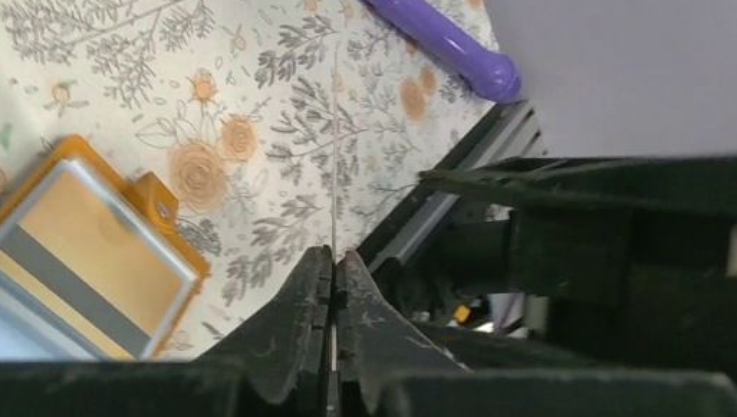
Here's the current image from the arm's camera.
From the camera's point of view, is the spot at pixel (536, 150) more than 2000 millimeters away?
No.
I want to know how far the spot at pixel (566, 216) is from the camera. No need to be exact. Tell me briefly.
It's 251 millimeters away.
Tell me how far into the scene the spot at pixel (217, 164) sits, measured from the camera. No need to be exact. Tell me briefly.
It's about 363 millimeters away.
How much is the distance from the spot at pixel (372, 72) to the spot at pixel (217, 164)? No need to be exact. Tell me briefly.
roughly 194 millimeters
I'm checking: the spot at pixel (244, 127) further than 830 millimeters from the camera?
No.
